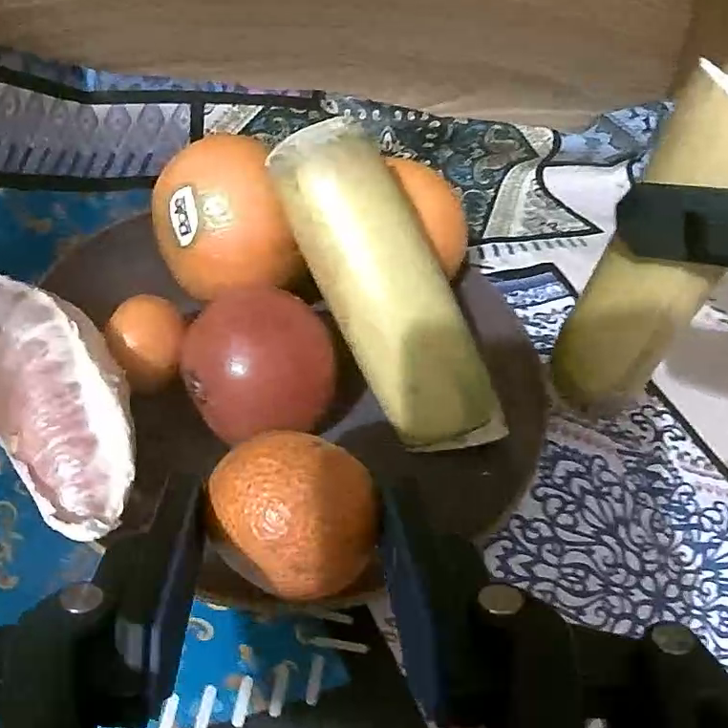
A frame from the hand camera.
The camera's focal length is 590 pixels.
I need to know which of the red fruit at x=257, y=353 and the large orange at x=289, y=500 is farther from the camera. Farther: the red fruit
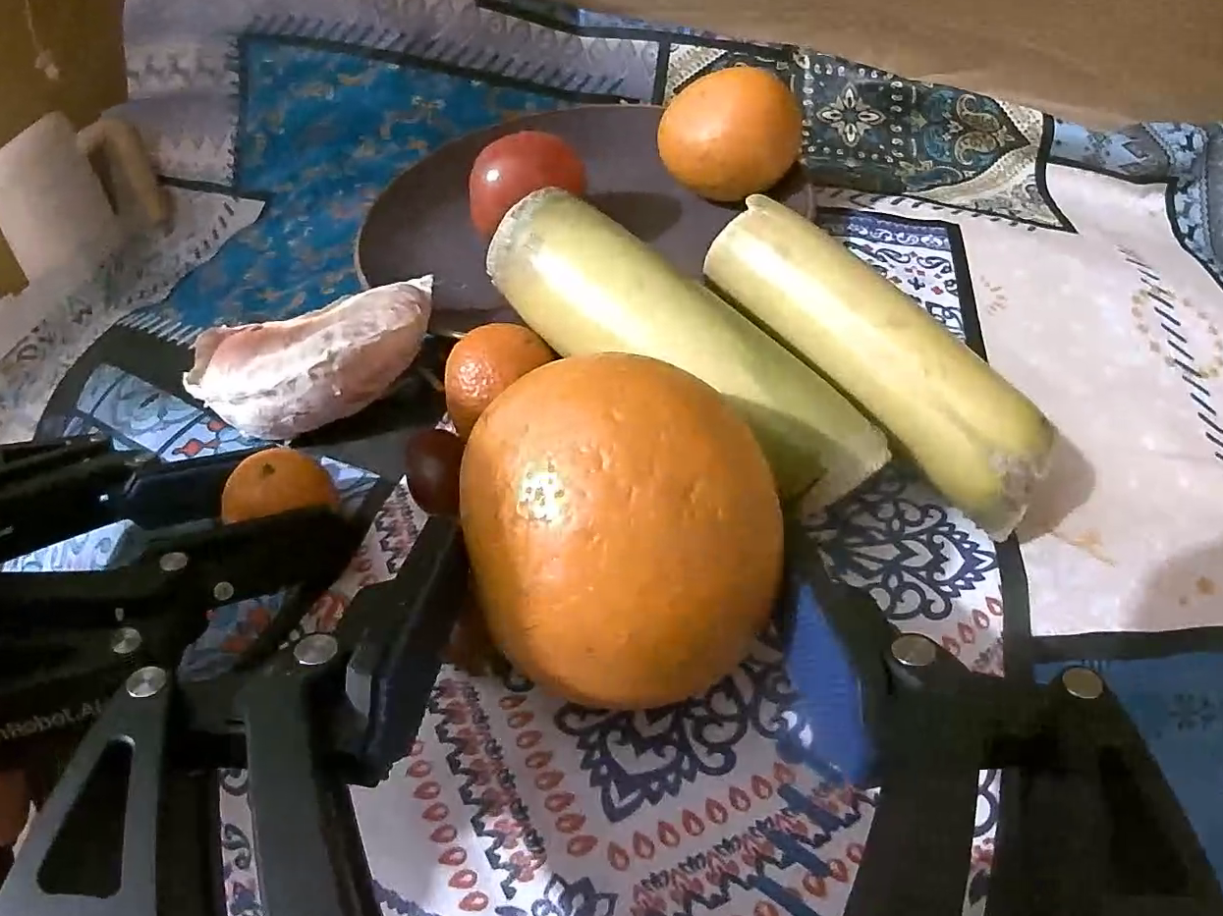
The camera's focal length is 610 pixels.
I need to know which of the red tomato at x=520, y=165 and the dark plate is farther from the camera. Farther: the dark plate
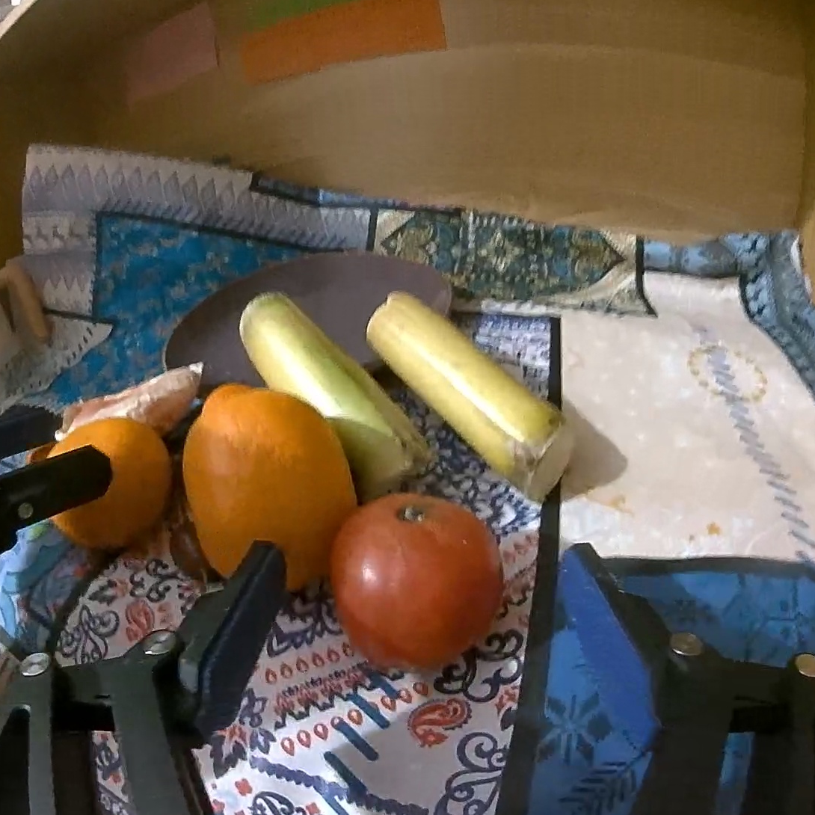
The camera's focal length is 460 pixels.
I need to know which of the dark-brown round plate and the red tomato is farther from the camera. Farther: the dark-brown round plate
